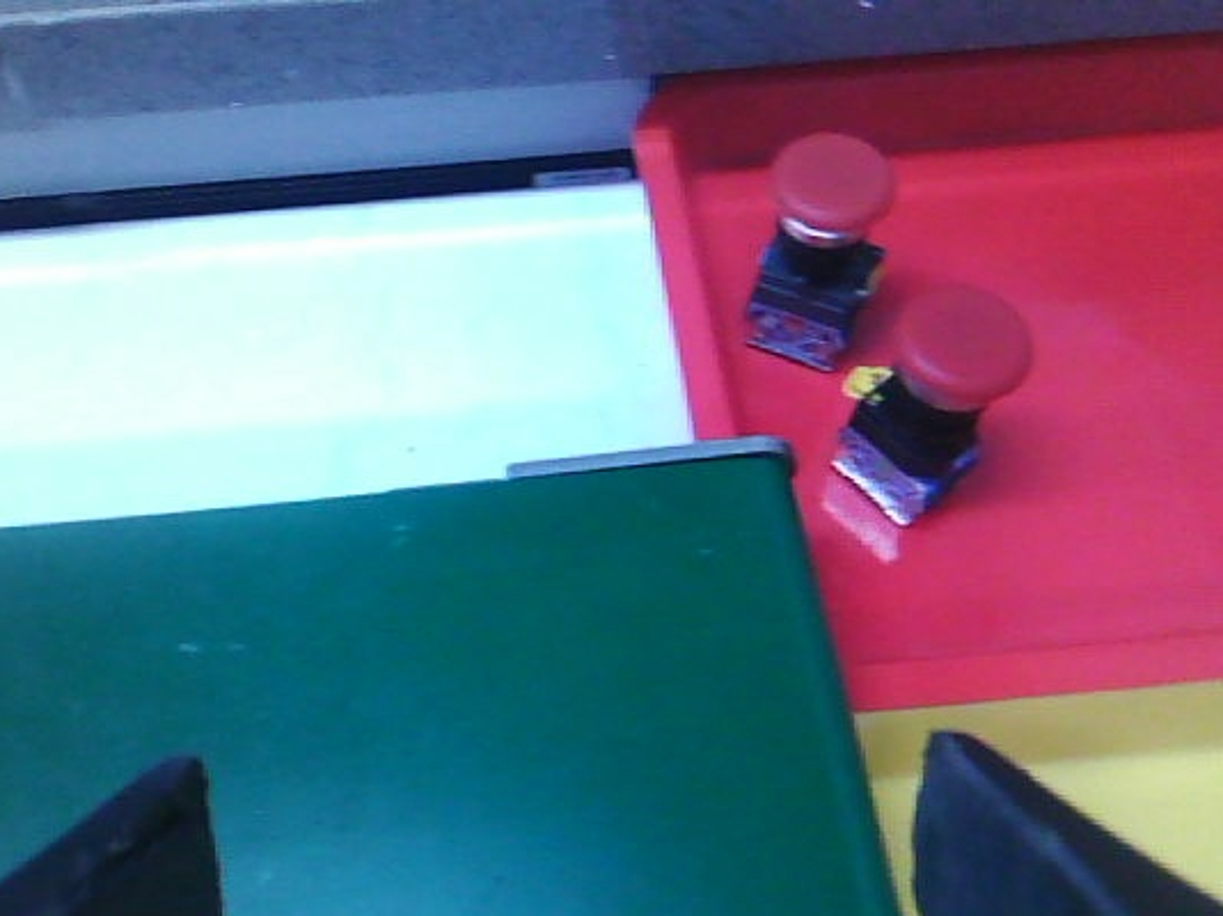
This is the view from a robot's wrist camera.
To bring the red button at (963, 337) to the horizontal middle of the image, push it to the left.
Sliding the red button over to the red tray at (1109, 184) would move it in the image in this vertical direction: up.
